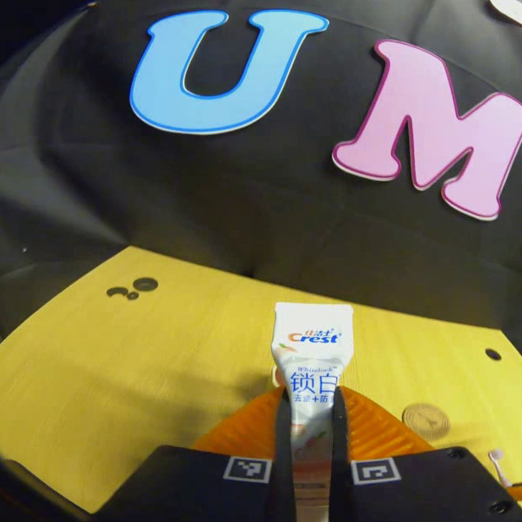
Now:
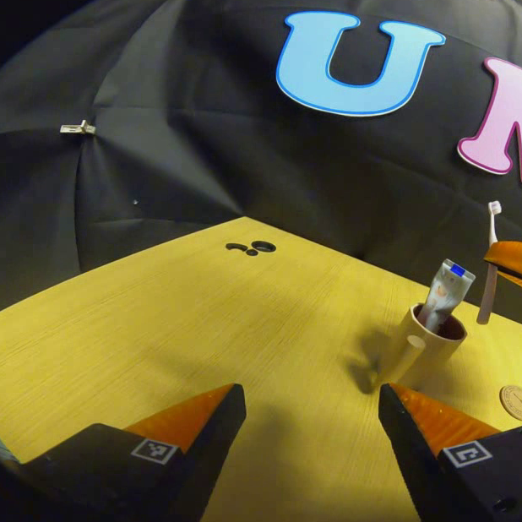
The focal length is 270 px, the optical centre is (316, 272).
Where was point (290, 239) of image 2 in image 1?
[174, 268]
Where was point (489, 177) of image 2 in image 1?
[373, 185]
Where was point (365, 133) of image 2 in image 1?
[226, 151]
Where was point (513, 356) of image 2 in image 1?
[421, 363]
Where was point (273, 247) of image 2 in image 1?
[155, 284]
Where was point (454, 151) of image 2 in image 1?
[328, 160]
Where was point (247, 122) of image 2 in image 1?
[112, 150]
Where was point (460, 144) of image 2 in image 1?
[335, 151]
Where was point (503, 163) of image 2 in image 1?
[390, 166]
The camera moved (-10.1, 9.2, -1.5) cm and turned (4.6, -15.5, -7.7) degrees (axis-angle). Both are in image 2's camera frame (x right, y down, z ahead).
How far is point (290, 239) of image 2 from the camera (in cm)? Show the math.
Same point in image 1: (174, 268)
Lens distortion: too large to triangulate
Estimated depth ≈ 61.3 cm
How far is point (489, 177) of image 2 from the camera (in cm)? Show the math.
Same point in image 1: (373, 185)
Lens distortion: too large to triangulate
Estimated depth ≈ 41.1 cm
